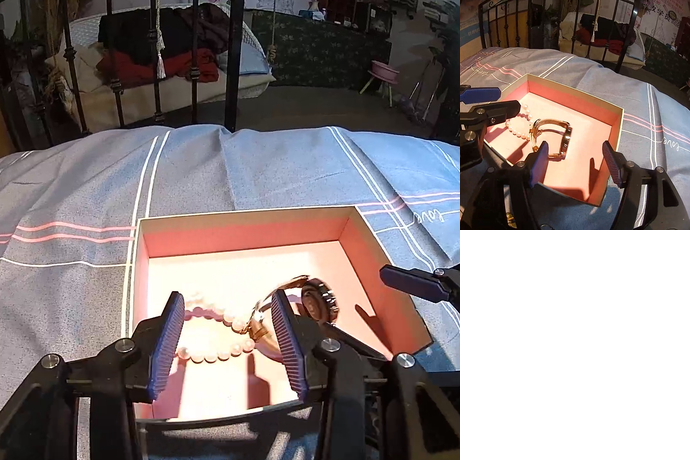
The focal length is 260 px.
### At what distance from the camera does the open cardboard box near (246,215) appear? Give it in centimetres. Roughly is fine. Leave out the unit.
22

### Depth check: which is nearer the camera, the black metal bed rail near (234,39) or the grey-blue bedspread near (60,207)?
grey-blue bedspread

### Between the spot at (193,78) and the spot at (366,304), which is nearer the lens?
spot at (366,304)

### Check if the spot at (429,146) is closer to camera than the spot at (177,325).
No

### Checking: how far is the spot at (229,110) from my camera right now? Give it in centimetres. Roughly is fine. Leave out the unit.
78

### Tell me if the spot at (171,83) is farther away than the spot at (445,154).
Yes

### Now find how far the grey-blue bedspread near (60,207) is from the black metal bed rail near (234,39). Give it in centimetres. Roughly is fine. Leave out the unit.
67

